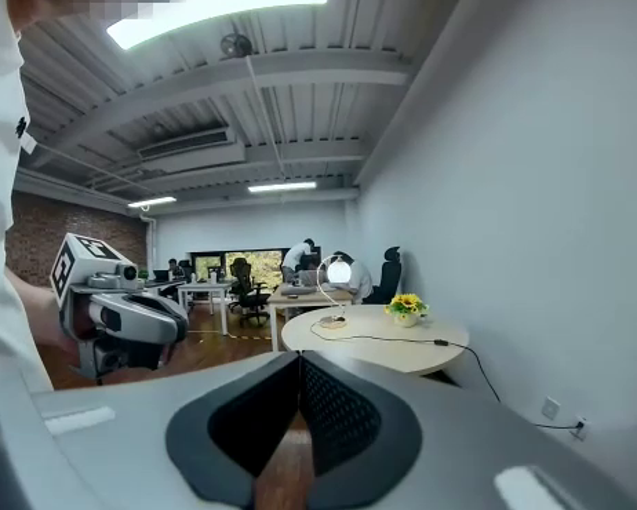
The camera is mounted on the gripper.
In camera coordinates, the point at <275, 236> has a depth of four hundred fifty-two centimetres.
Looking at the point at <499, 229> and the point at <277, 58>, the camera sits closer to the point at <499, 229>.
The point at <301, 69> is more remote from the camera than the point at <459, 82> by forty-one centimetres.
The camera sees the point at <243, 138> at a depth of two hundred seventy-seven centimetres.
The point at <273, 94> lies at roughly one hundred ninety-three centimetres from the camera.
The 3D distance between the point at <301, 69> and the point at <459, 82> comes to one hundred twenty centimetres.
